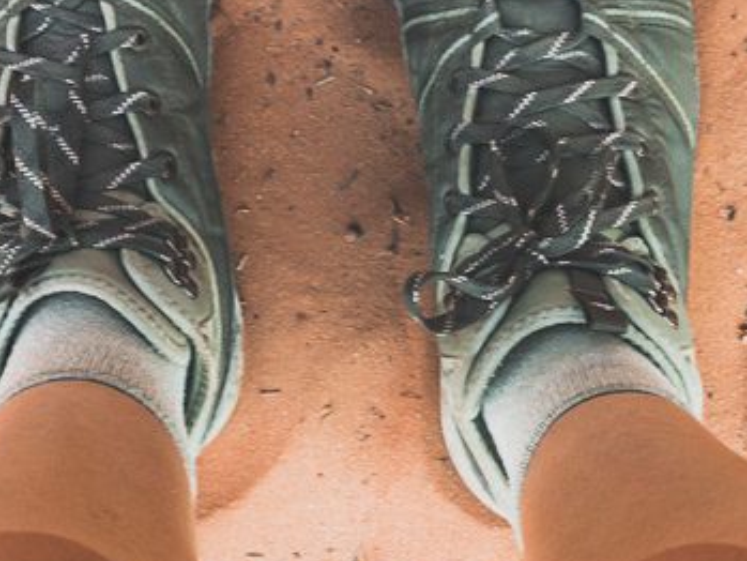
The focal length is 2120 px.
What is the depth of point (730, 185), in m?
0.82
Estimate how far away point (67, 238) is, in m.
0.75
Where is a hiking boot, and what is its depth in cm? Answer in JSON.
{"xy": [80, 58], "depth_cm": 79.2}
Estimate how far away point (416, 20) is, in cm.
79.7
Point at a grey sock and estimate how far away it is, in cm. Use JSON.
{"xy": [93, 360], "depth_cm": 70.6}
